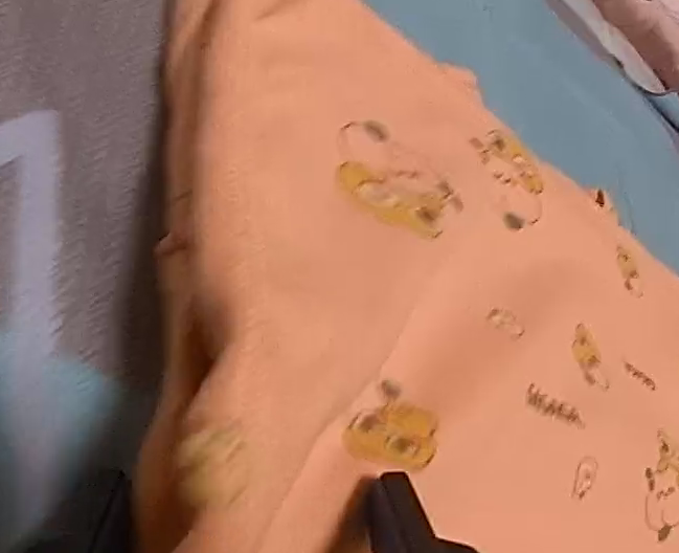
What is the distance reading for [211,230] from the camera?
12.1 centimetres

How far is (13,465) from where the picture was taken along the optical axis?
0.318 ft

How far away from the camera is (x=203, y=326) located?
0.377ft

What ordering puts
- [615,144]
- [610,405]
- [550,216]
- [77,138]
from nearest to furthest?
[77,138], [610,405], [550,216], [615,144]

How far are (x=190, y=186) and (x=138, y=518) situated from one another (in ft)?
0.22

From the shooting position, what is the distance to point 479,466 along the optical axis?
0.501ft

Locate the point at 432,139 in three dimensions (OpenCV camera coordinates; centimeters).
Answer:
(3.0, -4.4, 20.1)

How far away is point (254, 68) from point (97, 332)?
0.254 feet

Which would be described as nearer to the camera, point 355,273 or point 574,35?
point 355,273

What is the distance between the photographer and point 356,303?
0.462 feet

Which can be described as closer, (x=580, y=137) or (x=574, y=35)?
(x=580, y=137)

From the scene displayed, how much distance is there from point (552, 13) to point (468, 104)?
30.1cm

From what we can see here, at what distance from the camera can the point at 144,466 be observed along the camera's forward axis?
0.11 meters

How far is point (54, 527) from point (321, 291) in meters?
0.07

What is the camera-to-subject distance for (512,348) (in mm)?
181

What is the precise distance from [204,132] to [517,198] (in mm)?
128

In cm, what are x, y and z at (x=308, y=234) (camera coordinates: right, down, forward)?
(-0.7, -0.9, 14.0)

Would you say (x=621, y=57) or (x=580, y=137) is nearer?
(x=580, y=137)

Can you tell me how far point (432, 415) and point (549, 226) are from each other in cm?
11.4

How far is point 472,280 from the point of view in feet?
0.60

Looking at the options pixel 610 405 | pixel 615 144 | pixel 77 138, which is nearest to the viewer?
pixel 77 138

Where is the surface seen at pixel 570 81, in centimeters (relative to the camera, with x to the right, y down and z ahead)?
(16.1, -13.5, 41.0)

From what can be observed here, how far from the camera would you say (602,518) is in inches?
7.21
